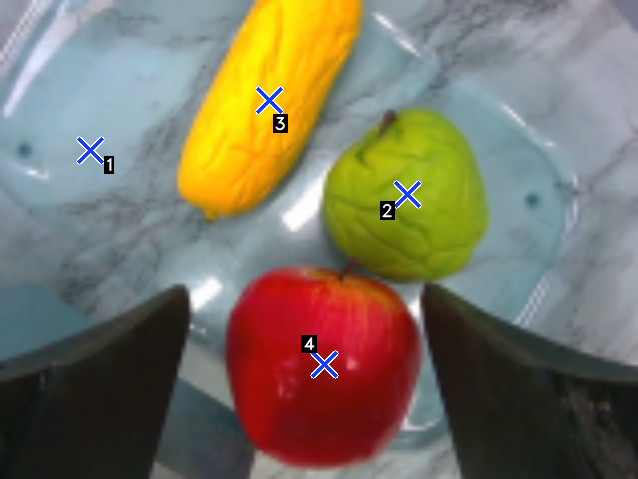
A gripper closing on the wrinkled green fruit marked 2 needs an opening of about 6.4 cm.
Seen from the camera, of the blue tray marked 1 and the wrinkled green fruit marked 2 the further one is the blue tray.
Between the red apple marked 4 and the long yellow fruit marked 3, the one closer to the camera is the red apple.
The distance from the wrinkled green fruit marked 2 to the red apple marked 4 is 6.4 cm.
